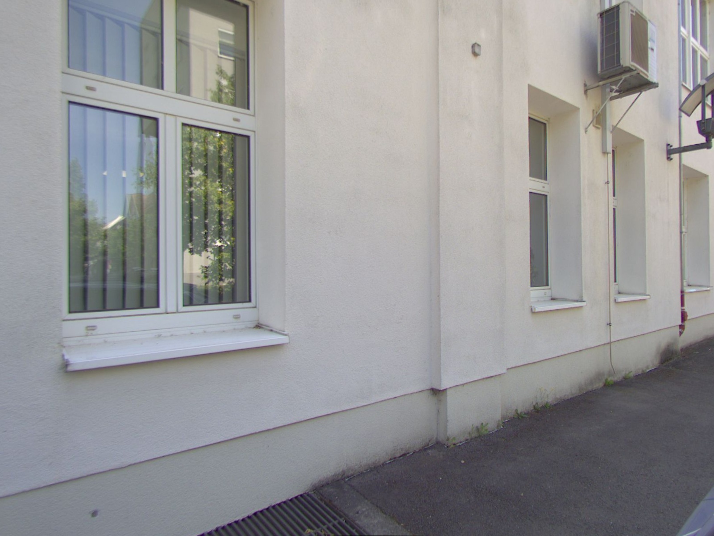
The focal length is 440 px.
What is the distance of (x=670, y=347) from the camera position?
6.94m

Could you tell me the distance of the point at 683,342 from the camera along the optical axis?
7.79 meters

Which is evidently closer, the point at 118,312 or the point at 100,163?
the point at 118,312

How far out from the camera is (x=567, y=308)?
4.94 m

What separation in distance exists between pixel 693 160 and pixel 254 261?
29.3 feet

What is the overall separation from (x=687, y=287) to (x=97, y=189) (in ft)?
29.9

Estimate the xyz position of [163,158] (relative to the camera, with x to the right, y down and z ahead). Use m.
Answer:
(-1.19, -0.65, 2.78)

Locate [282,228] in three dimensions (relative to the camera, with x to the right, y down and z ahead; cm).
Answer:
(-48, -25, 290)

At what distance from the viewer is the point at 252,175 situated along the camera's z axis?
313 centimetres

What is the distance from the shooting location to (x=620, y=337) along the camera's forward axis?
5.77 m

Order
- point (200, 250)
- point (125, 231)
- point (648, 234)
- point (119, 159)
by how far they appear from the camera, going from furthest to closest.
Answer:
1. point (648, 234)
2. point (200, 250)
3. point (119, 159)
4. point (125, 231)

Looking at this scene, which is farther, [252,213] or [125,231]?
[252,213]

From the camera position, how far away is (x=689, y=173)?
9.03 metres

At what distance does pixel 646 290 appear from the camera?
6459 millimetres

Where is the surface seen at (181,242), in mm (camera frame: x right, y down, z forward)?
(-1227, -174, 3158)

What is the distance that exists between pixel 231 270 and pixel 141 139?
1.08 metres

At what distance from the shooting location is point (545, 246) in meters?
5.55

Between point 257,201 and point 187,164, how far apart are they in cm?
67

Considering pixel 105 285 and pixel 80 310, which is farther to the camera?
pixel 105 285

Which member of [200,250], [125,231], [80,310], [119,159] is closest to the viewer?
[80,310]

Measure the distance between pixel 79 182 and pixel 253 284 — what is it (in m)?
1.27

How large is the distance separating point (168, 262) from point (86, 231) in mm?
618

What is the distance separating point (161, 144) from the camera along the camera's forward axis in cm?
277
